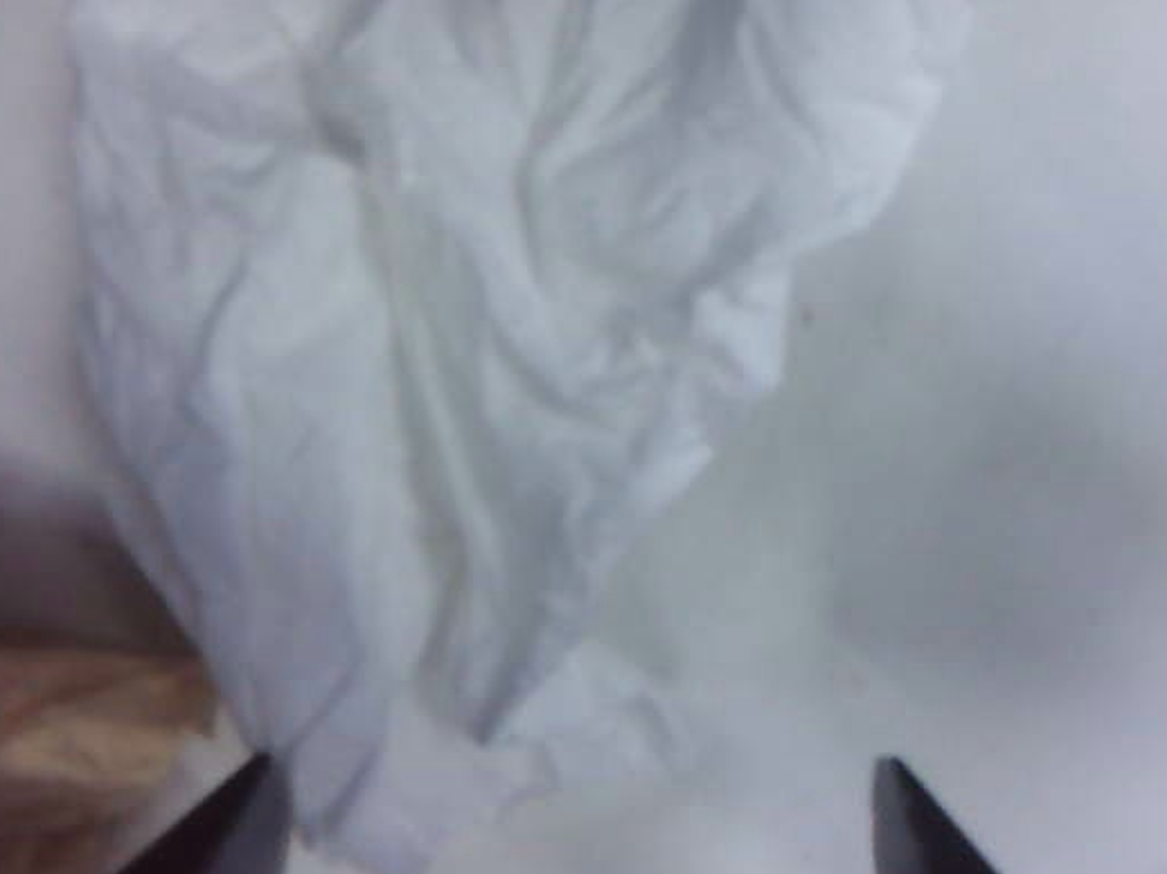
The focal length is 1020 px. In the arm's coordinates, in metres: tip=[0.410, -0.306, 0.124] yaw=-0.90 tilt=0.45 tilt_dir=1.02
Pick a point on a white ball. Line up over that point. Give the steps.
White ball: pixel (494, 309)
Going straight down, the gripper lands at: (628, 665)
Gap right in the image ≈ -0.015 m
Gap up in the image ≈ 0.041 m
Image right, in the arm's axes = (cos(yaw), sin(yaw)) = (cos(-0.90), sin(-0.90)) = (0.622, -0.783)
Image up, in the arm's axes = (-sin(yaw), cos(yaw)) = (0.783, 0.622)
Move = gap right × image right + gap up × image up = -0.015 × (0.622, -0.783) + 0.041 × (0.783, 0.622) = (0.023, 0.037) m
Goal = tip + move = (0.410, -0.306) + (0.023, 0.037) = (0.433, -0.269) m
Distance to move = √(0.023² + 0.037²) = 0.044 m
Already lined up (within 0.02 m)? 0.044 ≥ 0.02, so no
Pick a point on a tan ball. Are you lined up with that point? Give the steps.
Tan ball: pixel (43, 739)
Going straight down, the gripper lands at: (628, 665)
Gap right in the image ≈ -0.068 m
Gap up in the image ≈ -0.012 m
Image right, in the arm's axes = (cos(yaw), sin(yaw)) = (cos(-0.90), sin(-0.90)) = (0.622, -0.783)
Image up, in the arm's axes = (-sin(yaw), cos(yaw)) = (0.783, 0.622)
Move = gap right × image right + gap up × image up = -0.068 × (0.622, -0.783) + (-0.012) × (0.783, 0.622) = (-0.052, 0.046) m
Goal = tip + move = (0.410, -0.306) + (-0.052, 0.046) = (0.358, -0.260) m
Distance to move = √((-0.052)² + 0.046²) = 0.069 m
Lined up (within 0.02 m)? 0.069 ≥ 0.02, so no
